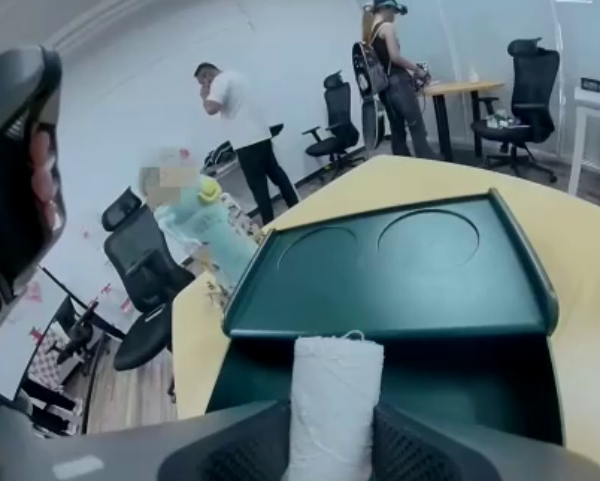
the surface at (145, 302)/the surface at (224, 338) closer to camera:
surface at (224, 338)
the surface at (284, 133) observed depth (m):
2.7
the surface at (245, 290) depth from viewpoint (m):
0.2
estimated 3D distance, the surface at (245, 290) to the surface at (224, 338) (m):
0.1
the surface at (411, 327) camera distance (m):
0.1
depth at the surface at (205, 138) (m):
2.4
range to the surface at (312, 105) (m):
2.7
